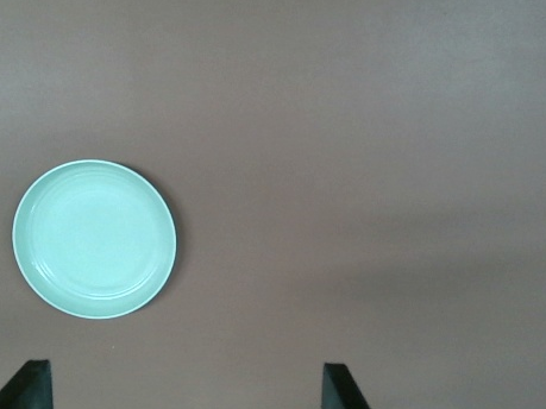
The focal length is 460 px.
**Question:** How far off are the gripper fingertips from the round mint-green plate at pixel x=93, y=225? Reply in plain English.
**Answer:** Measured from the fingertips, the round mint-green plate is 17.3 inches away.

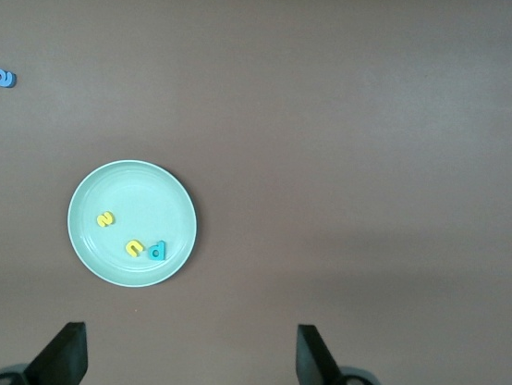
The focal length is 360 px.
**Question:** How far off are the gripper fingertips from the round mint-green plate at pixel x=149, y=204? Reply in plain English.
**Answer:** Measured from the fingertips, the round mint-green plate is 16.4 inches away.

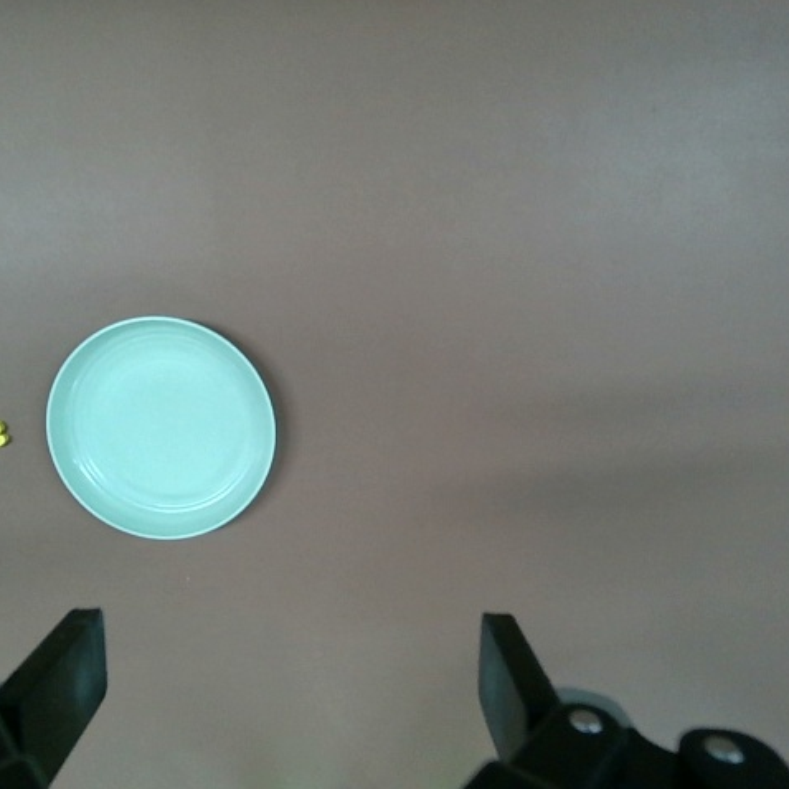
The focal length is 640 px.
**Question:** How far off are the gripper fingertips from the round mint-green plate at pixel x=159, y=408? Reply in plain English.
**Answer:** Measured from the fingertips, the round mint-green plate is 17.2 inches away.

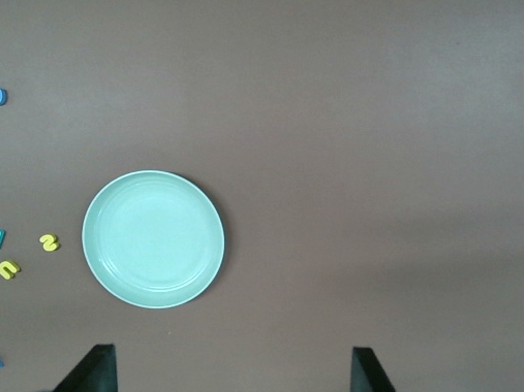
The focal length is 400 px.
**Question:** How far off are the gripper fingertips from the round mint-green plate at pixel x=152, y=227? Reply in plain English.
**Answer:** Measured from the fingertips, the round mint-green plate is 17.3 inches away.

